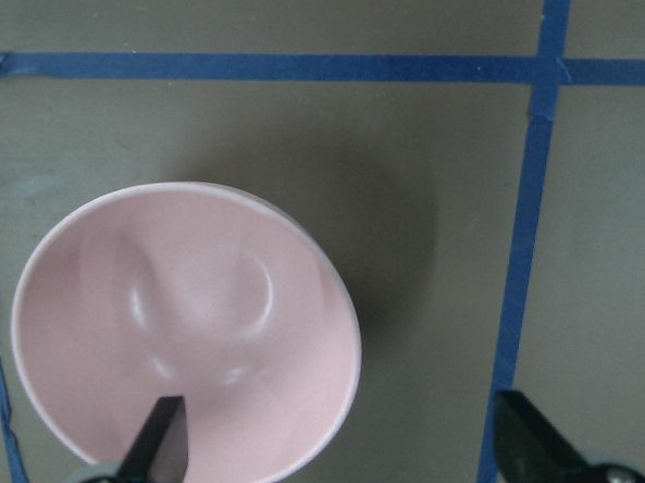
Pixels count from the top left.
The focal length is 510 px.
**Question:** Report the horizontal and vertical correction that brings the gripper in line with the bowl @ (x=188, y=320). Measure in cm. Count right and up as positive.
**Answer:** -6.2, +0.8

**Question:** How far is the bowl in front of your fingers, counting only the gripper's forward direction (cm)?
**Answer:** 6.5

